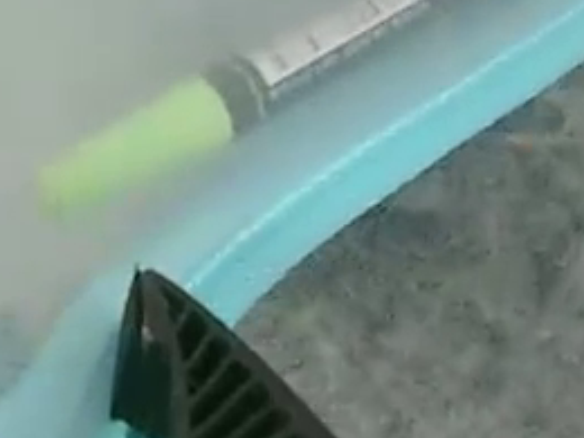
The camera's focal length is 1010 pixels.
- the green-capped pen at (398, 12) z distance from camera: 172 millimetres
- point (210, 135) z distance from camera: 165 millimetres
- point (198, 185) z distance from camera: 163 millimetres
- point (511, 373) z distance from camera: 193 millimetres
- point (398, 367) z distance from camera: 188 millimetres
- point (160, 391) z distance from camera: 111 millimetres
